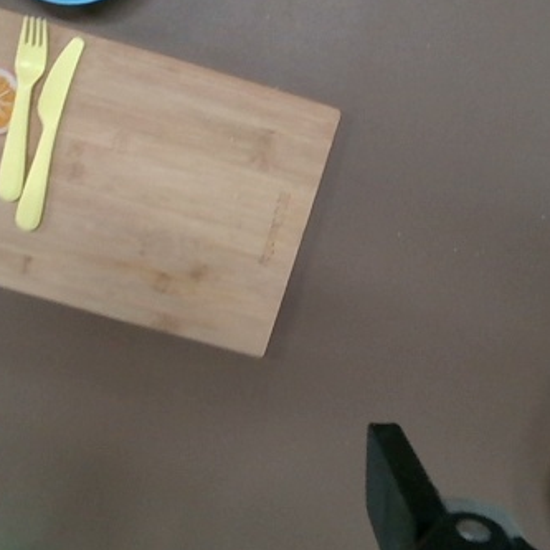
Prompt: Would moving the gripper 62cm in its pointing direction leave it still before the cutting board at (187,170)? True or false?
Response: false

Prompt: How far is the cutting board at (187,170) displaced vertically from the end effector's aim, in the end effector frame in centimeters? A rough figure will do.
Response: up: 5cm

